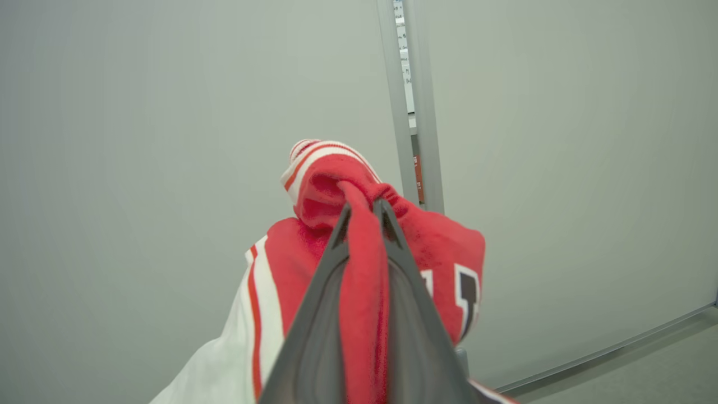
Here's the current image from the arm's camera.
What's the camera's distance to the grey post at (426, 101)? ~20.6 in
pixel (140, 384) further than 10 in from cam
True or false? true
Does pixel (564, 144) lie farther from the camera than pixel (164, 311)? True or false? true
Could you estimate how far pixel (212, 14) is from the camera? ~17.4 in
